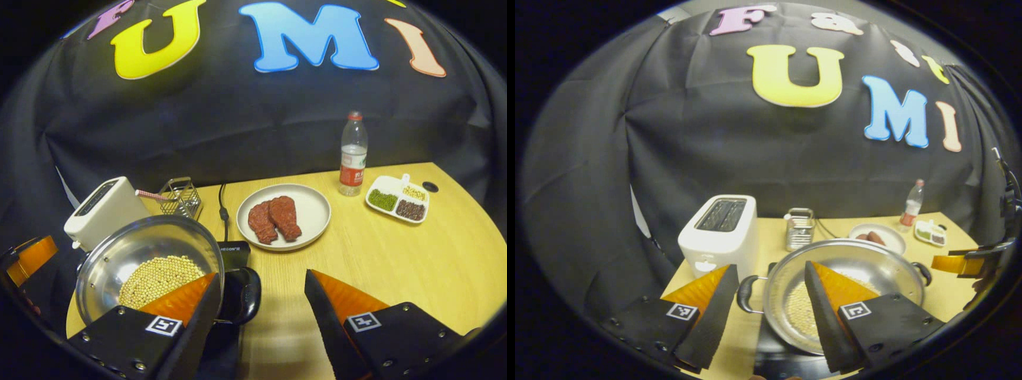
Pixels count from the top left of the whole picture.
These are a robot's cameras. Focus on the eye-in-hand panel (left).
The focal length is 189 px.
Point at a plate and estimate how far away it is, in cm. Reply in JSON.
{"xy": [315, 202], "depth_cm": 44.6}
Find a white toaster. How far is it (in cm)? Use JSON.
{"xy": [104, 211], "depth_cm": 27.7}
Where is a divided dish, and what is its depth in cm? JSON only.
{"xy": [397, 198], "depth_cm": 37.6}
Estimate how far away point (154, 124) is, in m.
0.456
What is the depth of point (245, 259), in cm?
29.1
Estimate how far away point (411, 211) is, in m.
0.329
